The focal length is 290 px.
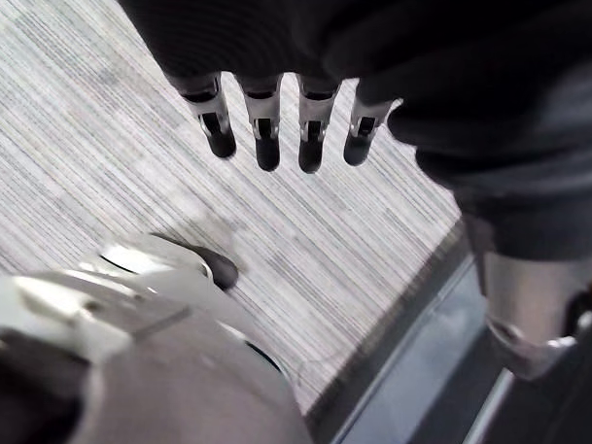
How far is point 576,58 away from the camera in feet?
0.137

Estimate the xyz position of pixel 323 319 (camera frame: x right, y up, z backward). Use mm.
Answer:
(54, -190, -572)

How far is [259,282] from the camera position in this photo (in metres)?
0.560

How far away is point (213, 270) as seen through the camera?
1.703 feet

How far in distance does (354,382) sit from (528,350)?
20.64 inches

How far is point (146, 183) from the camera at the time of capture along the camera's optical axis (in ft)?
1.794

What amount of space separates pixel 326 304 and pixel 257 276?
14.6cm

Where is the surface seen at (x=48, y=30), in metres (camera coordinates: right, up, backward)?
(-0.448, 0.346, -0.552)

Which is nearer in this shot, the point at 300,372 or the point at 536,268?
the point at 536,268

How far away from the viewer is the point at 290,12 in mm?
62

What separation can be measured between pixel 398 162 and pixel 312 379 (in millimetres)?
477

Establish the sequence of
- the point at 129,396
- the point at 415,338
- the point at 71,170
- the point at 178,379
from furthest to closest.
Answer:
the point at 71,170 > the point at 415,338 > the point at 178,379 > the point at 129,396

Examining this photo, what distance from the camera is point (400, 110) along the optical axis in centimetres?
7.0

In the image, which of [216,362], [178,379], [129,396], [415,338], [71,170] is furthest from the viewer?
[71,170]

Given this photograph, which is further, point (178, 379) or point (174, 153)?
point (174, 153)

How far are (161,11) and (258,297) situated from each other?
0.525 m

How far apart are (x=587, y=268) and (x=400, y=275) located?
1.909ft

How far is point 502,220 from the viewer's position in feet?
0.214

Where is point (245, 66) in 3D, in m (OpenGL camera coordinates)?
(-0.014, 0.042, -0.083)

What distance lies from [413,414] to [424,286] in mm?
233

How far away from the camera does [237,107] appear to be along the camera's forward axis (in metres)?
0.596

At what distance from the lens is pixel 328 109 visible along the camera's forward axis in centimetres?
14.0

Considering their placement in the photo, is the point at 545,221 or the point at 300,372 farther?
the point at 300,372
